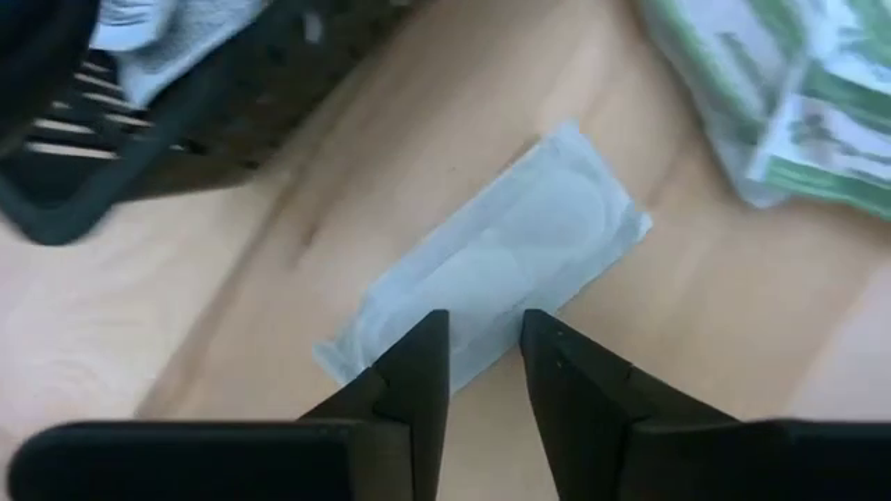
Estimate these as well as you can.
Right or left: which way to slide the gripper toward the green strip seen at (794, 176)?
From the hand's current position, the green strip seen at (794, 176) is to the right.
